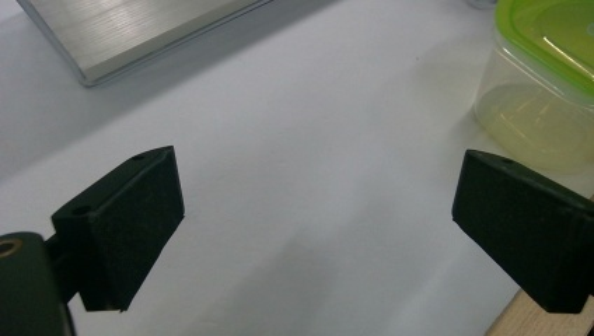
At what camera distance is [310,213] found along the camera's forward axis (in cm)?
15.6

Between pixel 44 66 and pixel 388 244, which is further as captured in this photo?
pixel 44 66

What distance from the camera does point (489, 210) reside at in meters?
0.082

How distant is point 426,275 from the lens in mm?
137

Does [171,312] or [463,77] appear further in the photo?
[463,77]

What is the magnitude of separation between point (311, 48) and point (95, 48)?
16.0 cm

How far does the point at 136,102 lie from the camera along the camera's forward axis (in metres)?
0.207

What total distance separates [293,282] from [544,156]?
15.4cm

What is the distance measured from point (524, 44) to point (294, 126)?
12.0 centimetres

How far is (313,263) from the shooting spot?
14.1cm

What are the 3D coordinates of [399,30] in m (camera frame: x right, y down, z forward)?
(0.083, -0.112, 0.245)

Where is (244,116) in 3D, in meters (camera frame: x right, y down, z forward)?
(-0.034, -0.033, 0.195)

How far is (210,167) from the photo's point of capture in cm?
17.4

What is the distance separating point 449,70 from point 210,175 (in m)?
0.178

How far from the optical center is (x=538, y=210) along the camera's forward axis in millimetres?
68

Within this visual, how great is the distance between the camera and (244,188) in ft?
0.543

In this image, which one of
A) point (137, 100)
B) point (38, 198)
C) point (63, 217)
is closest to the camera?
point (63, 217)
